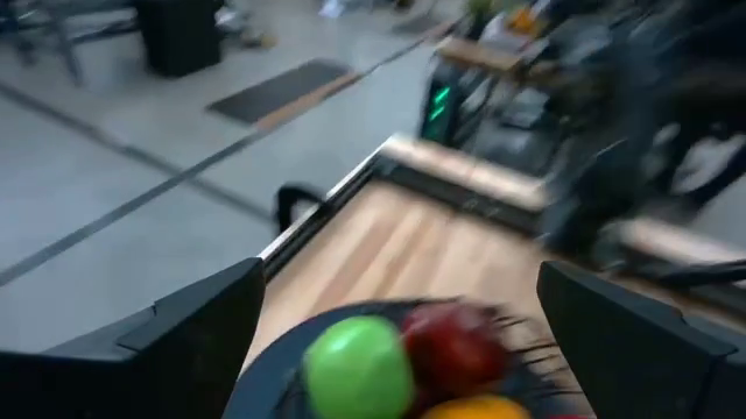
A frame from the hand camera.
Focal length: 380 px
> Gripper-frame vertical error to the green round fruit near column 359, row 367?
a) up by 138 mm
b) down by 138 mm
b) down by 138 mm
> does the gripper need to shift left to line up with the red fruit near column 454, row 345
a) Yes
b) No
b) No
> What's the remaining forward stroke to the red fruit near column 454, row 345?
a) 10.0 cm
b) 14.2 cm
b) 14.2 cm
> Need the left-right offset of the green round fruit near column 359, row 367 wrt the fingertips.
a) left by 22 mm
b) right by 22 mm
a) left by 22 mm
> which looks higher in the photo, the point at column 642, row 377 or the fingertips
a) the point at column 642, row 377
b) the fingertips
b) the fingertips
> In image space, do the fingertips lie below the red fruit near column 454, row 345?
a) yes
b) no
b) no
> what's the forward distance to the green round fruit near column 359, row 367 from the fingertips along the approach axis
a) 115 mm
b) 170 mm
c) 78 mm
a) 115 mm
